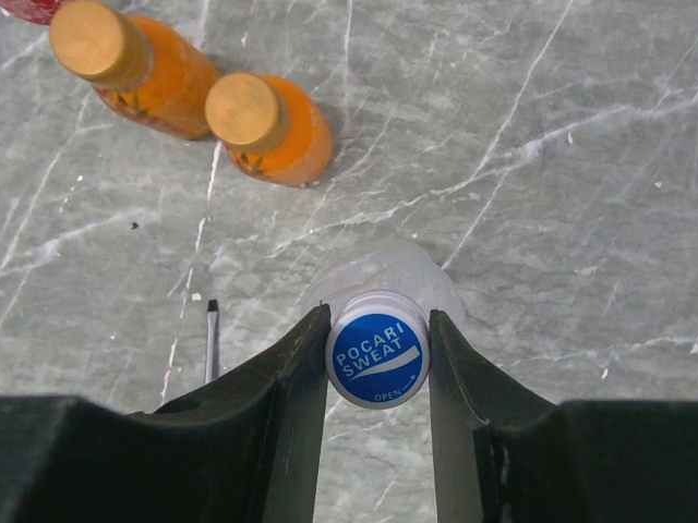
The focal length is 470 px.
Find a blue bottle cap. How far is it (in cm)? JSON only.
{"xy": [377, 359], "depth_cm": 13.1}
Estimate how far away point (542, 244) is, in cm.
36.7
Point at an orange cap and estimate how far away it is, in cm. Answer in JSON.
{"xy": [98, 43], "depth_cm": 24.0}
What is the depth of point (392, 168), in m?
0.36
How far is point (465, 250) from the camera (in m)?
0.37
